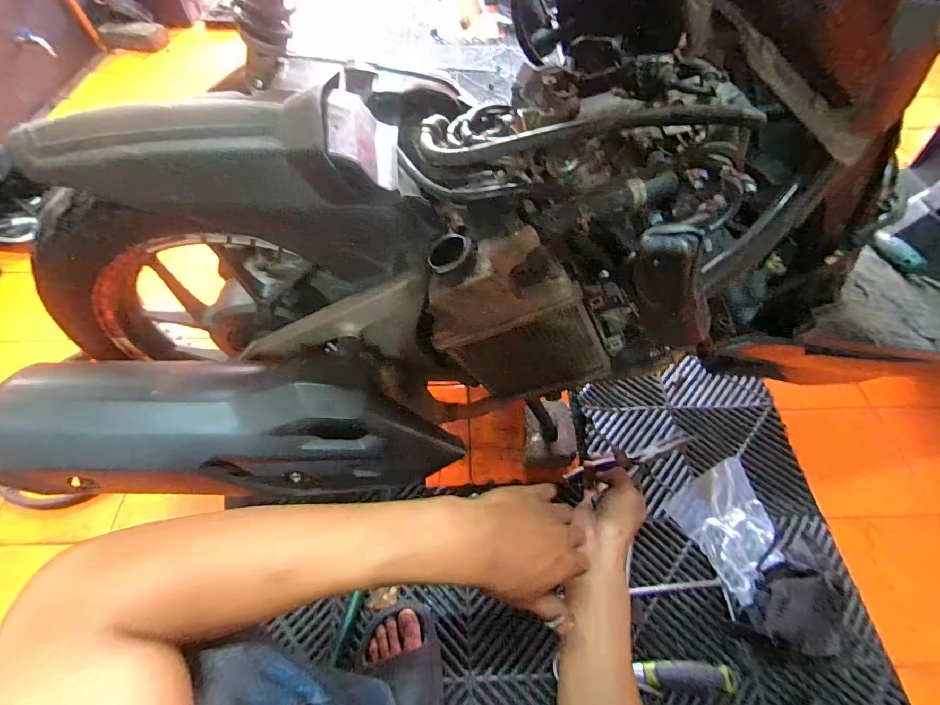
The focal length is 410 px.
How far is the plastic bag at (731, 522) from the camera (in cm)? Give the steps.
Opposite edges: (671, 497), (752, 603)
True span ~ 21.4 cm
Apparent span = sqrt((752 - 671)**2 + (603 - 497)**2) = 133 px
Depth = focal length * true span / apparent span = 410 * 21.4 / 133 = 66.0 cm
